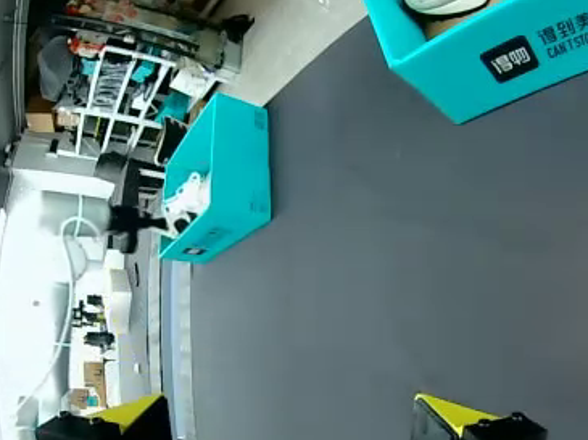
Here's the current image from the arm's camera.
<question>distance from camera to the spot at (10, 377)? A rough figure will do. Spell it out.</question>
<answer>Ten feet</answer>
<question>the spot at (397, 429) or the spot at (15, 237) nearer to camera</question>
<answer>The spot at (397, 429)</answer>
<question>Tell me: the spot at (289, 289) or the spot at (132, 176), which is nearer the camera?</question>
<answer>The spot at (289, 289)</answer>
<question>In this picture, how far from the camera is the spot at (192, 118)? A rough figure will do. Spell it out.</question>
<answer>Twelve feet</answer>
<question>I want to know how far the spot at (218, 237) is from the spot at (15, 237). A rough figure will do. Spell it out.</question>
<answer>Fifteen feet</answer>
<question>I need to know if the spot at (218, 237) is closer than 4 feet to the camera.</question>
<answer>Yes</answer>
